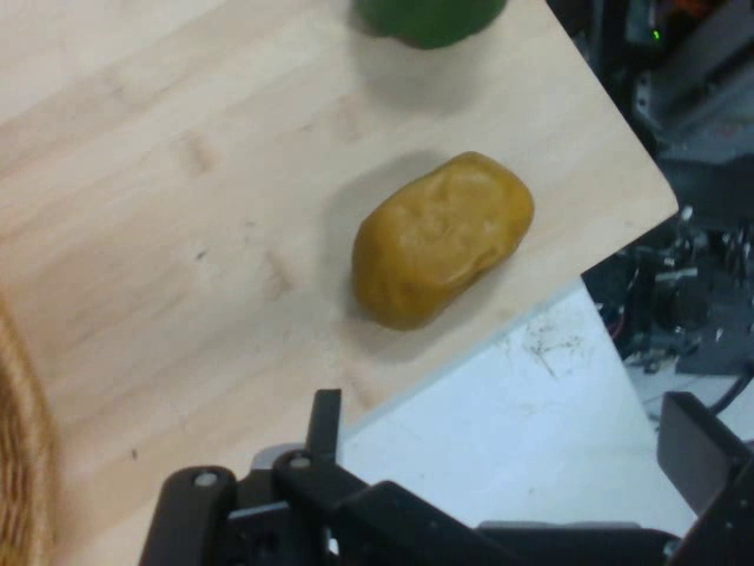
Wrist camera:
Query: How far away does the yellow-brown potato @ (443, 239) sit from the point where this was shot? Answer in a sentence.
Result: The scene depth at the yellow-brown potato @ (443, 239) is 12.1 inches.
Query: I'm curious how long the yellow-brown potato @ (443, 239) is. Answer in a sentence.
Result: Along its longest axis, the yellow-brown potato @ (443, 239) measures 3.6 inches.
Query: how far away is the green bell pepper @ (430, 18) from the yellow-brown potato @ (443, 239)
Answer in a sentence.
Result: The vector from the yellow-brown potato @ (443, 239) to the green bell pepper @ (430, 18) has a length of 4.3 inches.
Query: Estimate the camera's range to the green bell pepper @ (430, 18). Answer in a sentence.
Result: The green bell pepper @ (430, 18) sits 13.1 inches from the camera.
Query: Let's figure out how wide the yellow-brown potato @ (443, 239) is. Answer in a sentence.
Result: Edge to edge, the yellow-brown potato @ (443, 239) spans 2.1 inches.
